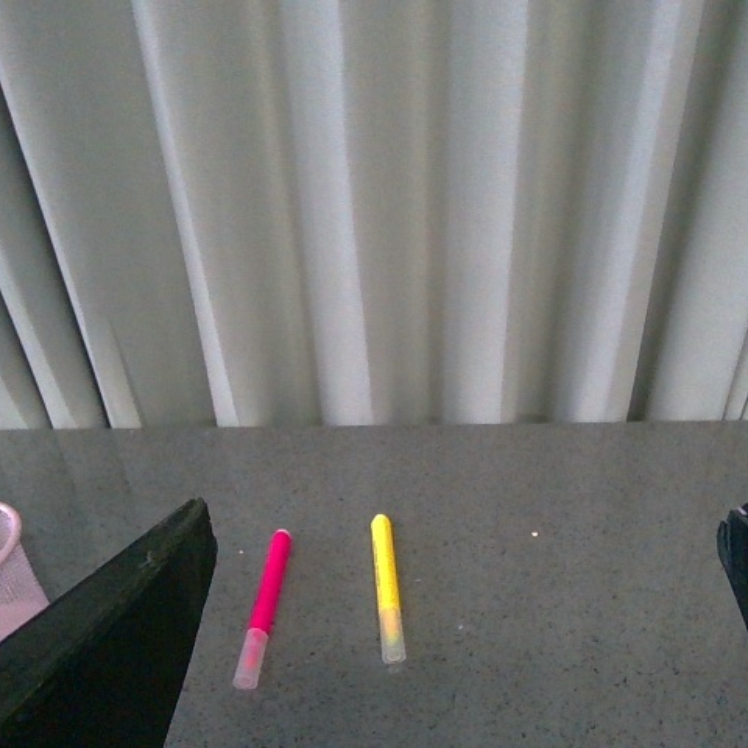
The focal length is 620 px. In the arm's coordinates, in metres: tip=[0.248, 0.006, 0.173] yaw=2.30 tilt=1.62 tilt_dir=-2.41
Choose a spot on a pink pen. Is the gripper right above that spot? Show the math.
Pink pen: pixel (262, 614)
Spot straight below the gripper: below the picture
Gap right in the picture ≈ -0.118 m
Gap up in the picture ≈ 0.231 m
Picture right, in the arm's axes = (cos(yaw), sin(yaw)) = (cos(2.30), sin(2.30)) = (-0.666, 0.746)
Picture up, in the arm's axes = (-sin(yaw), cos(yaw)) = (-0.746, -0.666)
Move = gap right × picture right + gap up × picture up = -0.118 × (-0.666, 0.746) + 0.231 × (-0.746, -0.666) = (-0.094, -0.242) m
New position = tip + move = (0.248, 0.006) + (-0.094, -0.242) = (0.154, -0.236) m
Length of the move = √((-0.094)² + (-0.242)²) = 0.260 m
Lined up (within 0.02 m)? 0.260 ≥ 0.02, so no
